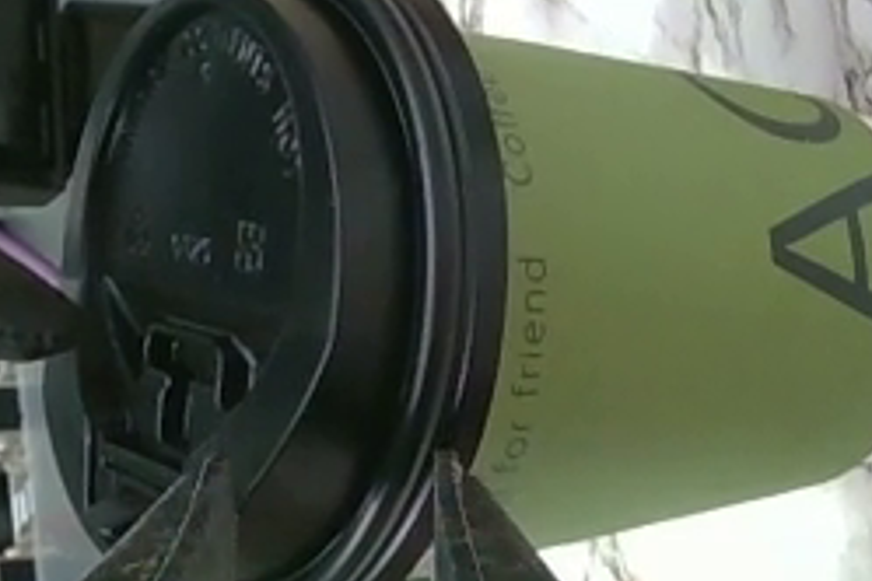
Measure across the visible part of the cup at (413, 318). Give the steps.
Real size: about 12.5 cm
Endpoints: (70, 210), (864, 461)
Size in pixels = sqrt((864 - 70)^2 + (461 - 210)^2) = 833 px
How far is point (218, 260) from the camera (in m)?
0.17
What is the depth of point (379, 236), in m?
0.15
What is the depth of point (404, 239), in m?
0.15
